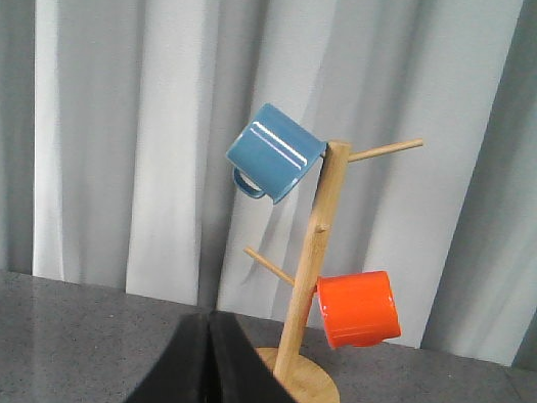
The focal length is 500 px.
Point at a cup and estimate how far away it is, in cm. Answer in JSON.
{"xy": [274, 152], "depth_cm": 44.1}
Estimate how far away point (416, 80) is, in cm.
55.7
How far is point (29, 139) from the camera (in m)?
0.68
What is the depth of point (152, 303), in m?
0.70
